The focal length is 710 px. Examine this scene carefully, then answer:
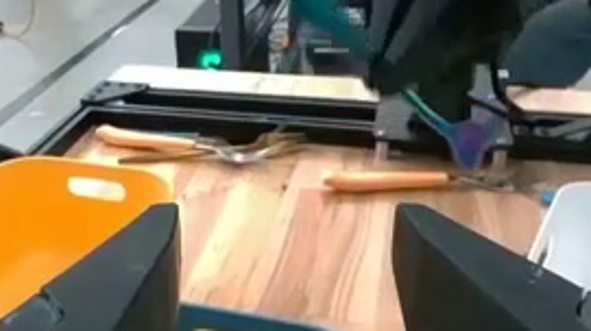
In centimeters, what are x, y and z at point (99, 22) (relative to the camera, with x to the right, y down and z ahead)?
(-114.6, -83.2, 398.7)

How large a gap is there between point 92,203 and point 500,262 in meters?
0.461

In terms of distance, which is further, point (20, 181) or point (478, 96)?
point (478, 96)

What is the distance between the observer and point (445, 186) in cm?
64.0

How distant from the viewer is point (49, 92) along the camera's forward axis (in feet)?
10.106

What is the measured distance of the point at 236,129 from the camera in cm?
72.6

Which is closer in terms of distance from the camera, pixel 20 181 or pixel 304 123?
pixel 20 181

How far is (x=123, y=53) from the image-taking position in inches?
139.34

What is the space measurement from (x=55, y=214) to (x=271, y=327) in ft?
0.794

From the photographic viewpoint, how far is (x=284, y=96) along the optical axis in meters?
0.788

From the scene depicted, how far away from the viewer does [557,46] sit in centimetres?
185.4

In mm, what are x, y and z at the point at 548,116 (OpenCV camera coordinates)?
(251, -50, 728)

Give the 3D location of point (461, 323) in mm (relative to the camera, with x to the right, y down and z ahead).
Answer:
(19, 18, 87)

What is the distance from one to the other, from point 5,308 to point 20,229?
0.061 meters

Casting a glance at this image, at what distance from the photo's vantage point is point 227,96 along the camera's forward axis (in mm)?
785

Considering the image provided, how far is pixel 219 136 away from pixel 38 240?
25.3 cm

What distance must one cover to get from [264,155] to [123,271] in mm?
611

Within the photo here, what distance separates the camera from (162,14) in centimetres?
411.1

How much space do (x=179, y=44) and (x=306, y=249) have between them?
5.861 ft

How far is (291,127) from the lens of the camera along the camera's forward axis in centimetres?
71.9
